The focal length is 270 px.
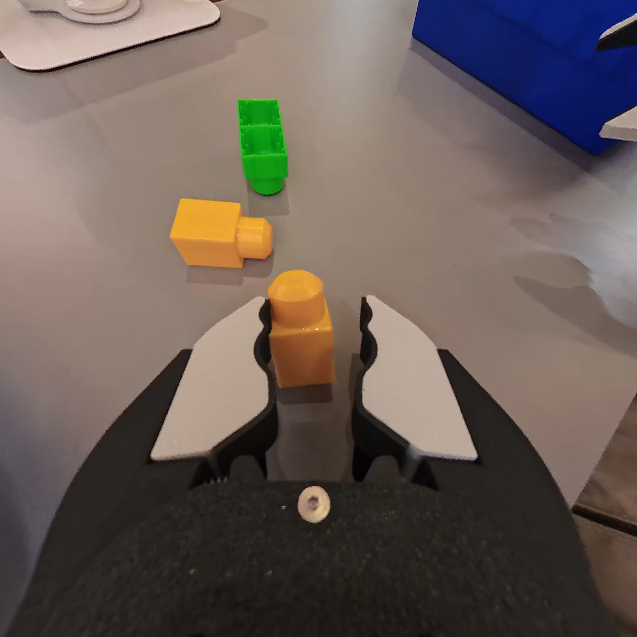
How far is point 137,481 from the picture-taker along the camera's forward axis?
5.6cm

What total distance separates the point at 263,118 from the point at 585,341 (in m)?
0.298

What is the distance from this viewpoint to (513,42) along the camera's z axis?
0.882ft

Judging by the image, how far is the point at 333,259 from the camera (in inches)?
7.98

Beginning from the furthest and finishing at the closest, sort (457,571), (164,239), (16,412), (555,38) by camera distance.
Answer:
1. (555,38)
2. (164,239)
3. (16,412)
4. (457,571)

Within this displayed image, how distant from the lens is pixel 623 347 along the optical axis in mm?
192

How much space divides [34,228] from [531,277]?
0.374 m

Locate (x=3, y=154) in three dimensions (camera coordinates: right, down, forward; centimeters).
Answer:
(-25.3, -13.2, 21.5)

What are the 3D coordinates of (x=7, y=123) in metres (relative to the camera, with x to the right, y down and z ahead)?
(-0.266, -0.166, 0.228)

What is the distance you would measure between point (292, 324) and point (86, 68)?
14.15 inches

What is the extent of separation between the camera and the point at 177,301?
18.0 cm

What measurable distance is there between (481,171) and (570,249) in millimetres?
104

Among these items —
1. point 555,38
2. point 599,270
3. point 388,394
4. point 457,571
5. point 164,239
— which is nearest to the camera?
point 457,571

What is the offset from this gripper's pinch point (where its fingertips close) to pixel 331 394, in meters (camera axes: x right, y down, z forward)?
(0.009, 0.056, 0.021)

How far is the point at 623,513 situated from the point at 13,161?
52.9 centimetres

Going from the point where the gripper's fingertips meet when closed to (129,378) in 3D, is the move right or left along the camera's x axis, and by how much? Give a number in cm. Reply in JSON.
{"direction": "left", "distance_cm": 11.1}

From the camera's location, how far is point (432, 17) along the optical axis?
310 mm

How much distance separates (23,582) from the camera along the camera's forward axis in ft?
0.397

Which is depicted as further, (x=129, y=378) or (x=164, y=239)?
(x=164, y=239)

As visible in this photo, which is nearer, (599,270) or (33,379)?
(33,379)

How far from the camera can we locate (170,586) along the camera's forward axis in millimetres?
40

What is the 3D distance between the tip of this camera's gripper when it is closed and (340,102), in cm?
25.4

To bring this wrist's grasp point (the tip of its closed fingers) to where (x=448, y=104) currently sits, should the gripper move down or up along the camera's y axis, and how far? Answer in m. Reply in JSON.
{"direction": "up", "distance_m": 0.224}

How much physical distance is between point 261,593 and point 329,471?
0.118 metres

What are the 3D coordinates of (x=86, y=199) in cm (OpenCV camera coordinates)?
(-17.8, -9.1, 20.5)

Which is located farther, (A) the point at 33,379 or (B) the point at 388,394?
(A) the point at 33,379

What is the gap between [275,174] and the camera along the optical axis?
0.647ft
